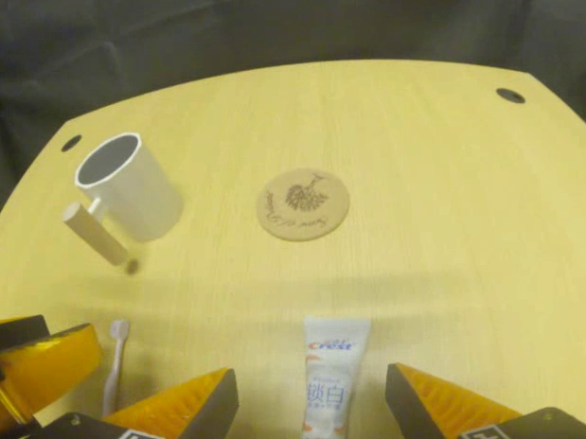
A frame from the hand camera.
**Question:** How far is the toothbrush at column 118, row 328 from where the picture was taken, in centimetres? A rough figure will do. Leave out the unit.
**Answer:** 23

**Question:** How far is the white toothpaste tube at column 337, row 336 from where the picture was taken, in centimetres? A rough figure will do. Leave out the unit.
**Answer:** 20

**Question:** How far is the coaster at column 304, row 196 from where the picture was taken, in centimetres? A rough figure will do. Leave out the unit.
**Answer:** 31

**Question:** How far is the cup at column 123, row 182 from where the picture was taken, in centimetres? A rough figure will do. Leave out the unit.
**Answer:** 22

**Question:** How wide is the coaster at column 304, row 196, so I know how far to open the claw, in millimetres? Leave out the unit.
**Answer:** 93

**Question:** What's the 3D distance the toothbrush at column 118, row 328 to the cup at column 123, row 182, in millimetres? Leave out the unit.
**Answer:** 150

